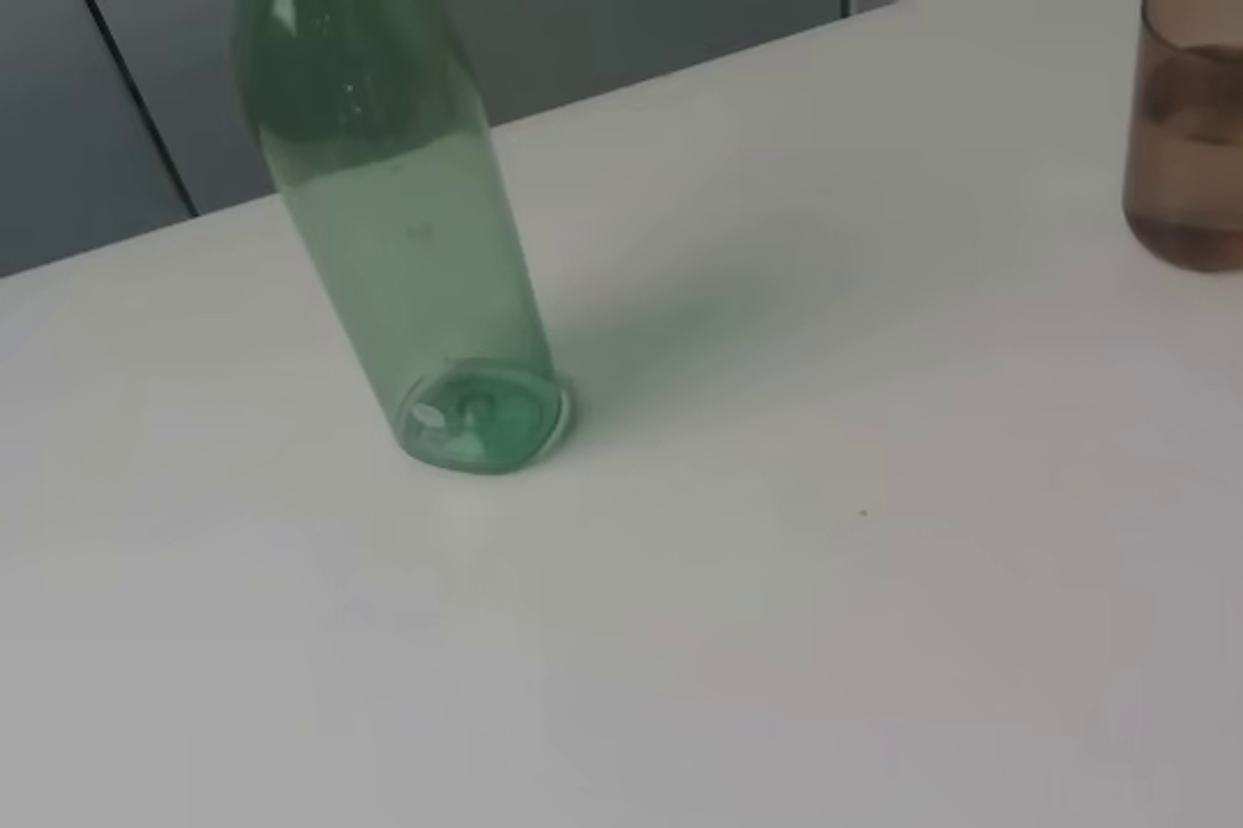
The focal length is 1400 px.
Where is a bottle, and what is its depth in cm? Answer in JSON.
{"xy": [407, 234], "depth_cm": 41.5}
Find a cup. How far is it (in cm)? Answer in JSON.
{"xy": [1223, 130], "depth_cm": 47.8}
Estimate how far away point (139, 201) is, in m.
0.713
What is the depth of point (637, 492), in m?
0.481
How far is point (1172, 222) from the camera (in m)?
0.514
